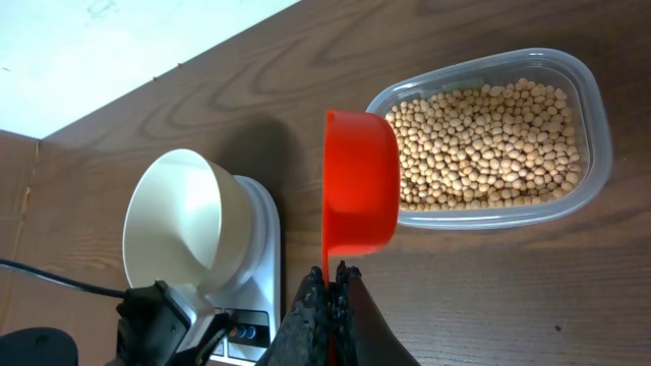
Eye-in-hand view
Operator: how far apart the spot at <256, 264> and the spot at <631, 125>
Report lengths in centimetres. Just the number.
Robot: 35.3
Operator: Depth reading at the spot at <256, 264> (centimetres)? Just the number.
Robot: 36.8
Operator: I'm trying to tell which is farther from the camera, the spot at <72, 17> or the spot at <631, 125>.
Robot: spot at <72, 17>
Operator: How far is the spot at <552, 112> from me, looking through this camera (centimetres)? Just the number.
Robot: 22.5
